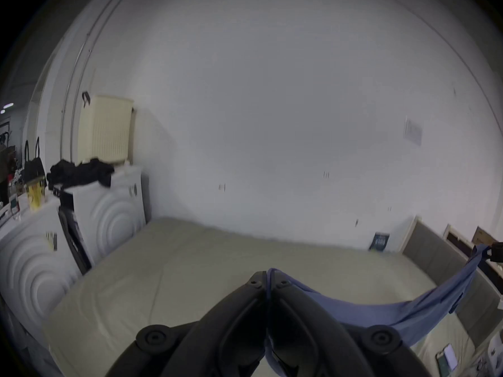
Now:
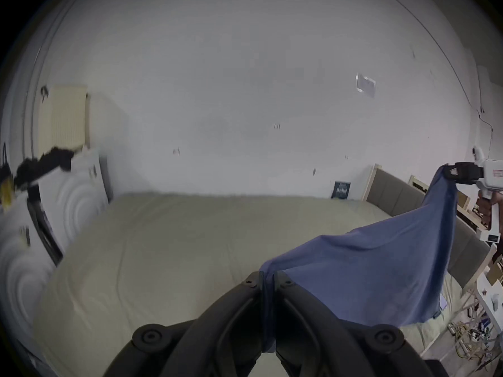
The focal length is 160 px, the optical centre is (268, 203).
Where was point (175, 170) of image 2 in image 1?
[219, 204]
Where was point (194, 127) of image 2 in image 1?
[243, 166]
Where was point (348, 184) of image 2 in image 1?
[387, 236]
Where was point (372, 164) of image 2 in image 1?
[412, 215]
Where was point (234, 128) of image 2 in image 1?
[284, 173]
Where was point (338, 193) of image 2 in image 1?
[376, 244]
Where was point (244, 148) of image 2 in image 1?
[291, 193]
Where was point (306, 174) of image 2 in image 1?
[349, 224]
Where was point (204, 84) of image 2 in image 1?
[256, 122]
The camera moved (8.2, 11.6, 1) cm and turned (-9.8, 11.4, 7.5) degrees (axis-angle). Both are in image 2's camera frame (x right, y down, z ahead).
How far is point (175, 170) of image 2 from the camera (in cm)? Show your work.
Match in image 1: (219, 204)
Lens distortion: too large to triangulate
Estimated depth ≈ 94.3 cm
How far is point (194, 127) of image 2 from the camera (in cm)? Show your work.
Match in image 1: (243, 166)
Lens distortion: too large to triangulate
Estimated depth ≈ 85.0 cm
